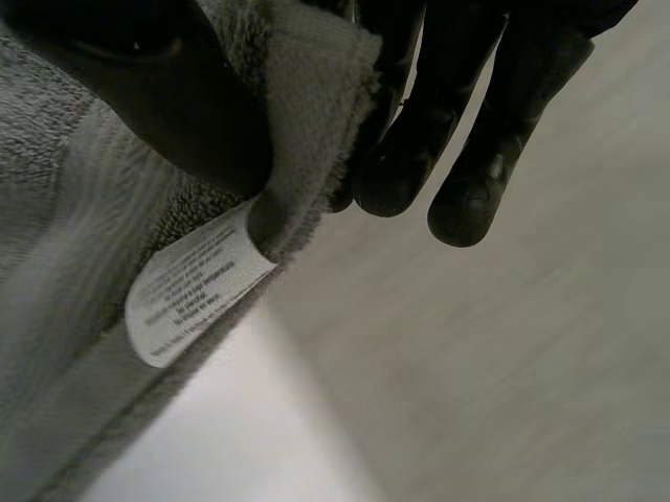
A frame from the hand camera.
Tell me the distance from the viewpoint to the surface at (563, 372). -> Approximately 50.8 cm.
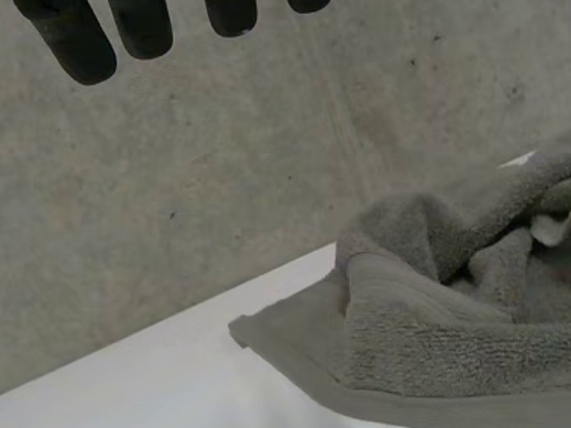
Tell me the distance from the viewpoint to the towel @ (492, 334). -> Approximately 30.5 cm.
